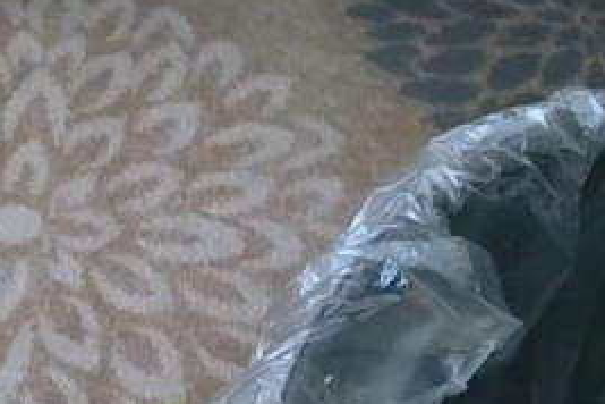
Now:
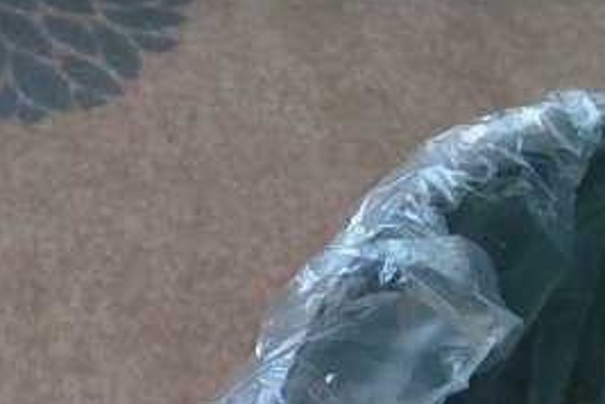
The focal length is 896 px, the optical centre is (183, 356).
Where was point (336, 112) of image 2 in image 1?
out of view
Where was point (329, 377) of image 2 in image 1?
moved
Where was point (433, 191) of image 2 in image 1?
moved
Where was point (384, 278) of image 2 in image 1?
moved
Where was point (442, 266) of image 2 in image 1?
moved
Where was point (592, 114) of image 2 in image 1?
moved
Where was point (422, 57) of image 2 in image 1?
out of view
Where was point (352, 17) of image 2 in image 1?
out of view
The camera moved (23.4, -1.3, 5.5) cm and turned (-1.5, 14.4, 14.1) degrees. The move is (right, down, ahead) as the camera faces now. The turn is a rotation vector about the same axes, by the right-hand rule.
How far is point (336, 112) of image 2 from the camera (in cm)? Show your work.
Same point in image 1: out of view, so can't triangulate
Depth ≈ 67.3 cm
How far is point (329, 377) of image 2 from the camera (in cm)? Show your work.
Same point in image 1: it moved, so can't triangulate
Depth ≈ 16.1 cm
